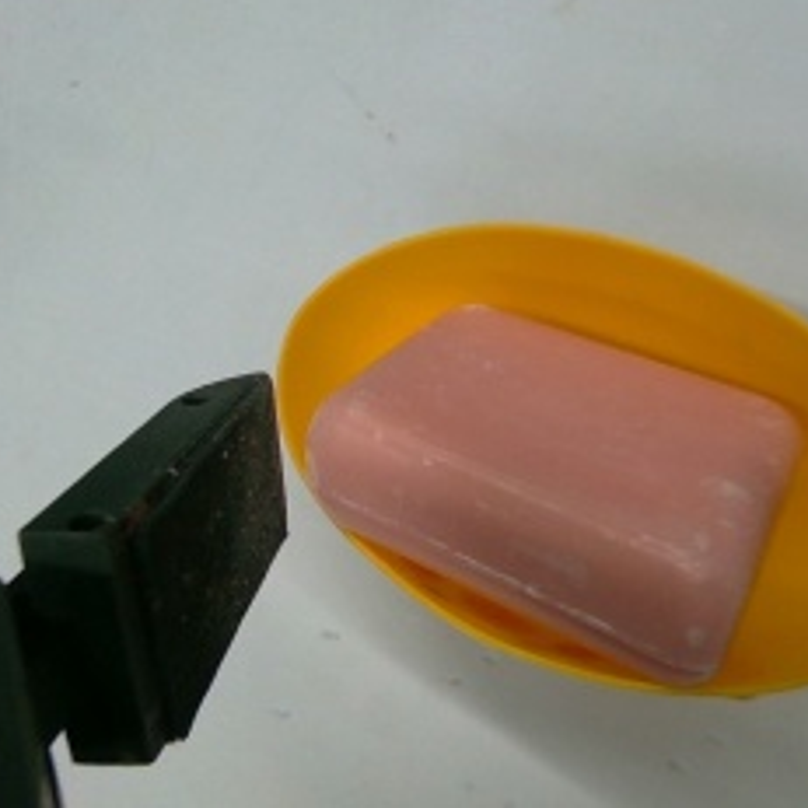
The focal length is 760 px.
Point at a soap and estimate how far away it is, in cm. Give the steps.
Pixel: (564, 470)
Opposite edges: (335, 393), (755, 556)
Apparent span = √((755 − 335)² + (556 − 393)²) = 451 px
Real span ≈ 7.5 cm
Distance from the camera = focal length × real span / apparent span = 760 × 7.5 / 451 = 12.6 cm
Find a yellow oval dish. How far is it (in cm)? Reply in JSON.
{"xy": [613, 292], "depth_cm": 15.5}
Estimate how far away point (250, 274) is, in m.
0.25
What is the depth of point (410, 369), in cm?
14.1
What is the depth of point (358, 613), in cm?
19.7
